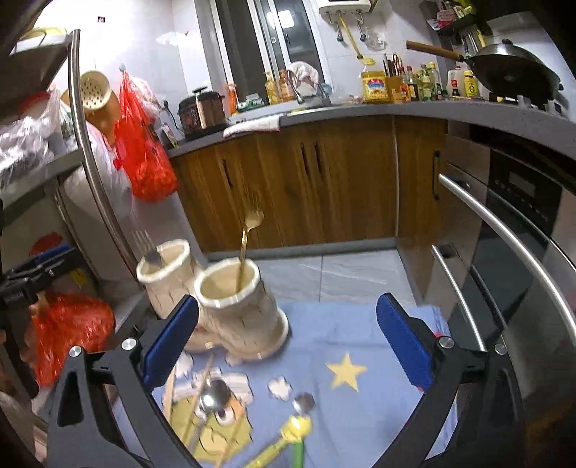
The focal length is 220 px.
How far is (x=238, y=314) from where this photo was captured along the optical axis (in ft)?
0.738

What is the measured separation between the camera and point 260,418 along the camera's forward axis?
19.4 centimetres

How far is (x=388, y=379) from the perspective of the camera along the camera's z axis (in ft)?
0.660

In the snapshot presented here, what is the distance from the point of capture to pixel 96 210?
1.777 ft

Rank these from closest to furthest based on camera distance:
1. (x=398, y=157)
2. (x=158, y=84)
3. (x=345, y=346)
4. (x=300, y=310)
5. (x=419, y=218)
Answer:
(x=345, y=346) < (x=300, y=310) < (x=419, y=218) < (x=398, y=157) < (x=158, y=84)

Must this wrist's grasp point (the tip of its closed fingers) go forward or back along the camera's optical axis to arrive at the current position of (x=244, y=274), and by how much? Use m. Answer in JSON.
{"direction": "forward", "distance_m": 0.139}

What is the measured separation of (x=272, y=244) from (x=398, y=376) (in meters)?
1.117

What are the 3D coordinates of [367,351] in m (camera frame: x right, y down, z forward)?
(0.105, 0.148, 0.244)

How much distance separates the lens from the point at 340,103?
3.823 feet

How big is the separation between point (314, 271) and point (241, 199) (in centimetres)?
55.5

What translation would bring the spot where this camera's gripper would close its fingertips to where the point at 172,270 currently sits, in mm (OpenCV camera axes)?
(-130, 2, 98)

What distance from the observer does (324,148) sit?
0.952 meters

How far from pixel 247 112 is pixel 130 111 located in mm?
872

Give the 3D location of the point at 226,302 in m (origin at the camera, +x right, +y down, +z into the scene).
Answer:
(-0.062, 0.070, 0.219)

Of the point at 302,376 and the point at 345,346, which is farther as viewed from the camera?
the point at 345,346

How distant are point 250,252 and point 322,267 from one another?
0.453m

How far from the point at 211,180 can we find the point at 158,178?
1.031 ft

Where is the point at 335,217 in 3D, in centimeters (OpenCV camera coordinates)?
(26.1, -9.8, 113.1)

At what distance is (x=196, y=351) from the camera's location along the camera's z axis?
292 mm

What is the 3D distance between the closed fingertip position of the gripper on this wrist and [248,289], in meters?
0.110

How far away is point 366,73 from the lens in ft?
3.286

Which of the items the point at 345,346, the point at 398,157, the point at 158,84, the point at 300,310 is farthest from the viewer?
the point at 158,84

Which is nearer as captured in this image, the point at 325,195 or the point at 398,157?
the point at 398,157

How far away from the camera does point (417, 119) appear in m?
0.559

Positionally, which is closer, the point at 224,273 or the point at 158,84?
the point at 224,273

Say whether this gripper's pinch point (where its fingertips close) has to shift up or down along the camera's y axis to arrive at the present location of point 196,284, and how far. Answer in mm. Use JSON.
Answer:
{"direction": "down", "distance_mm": 23}

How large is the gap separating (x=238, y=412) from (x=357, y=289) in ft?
2.976
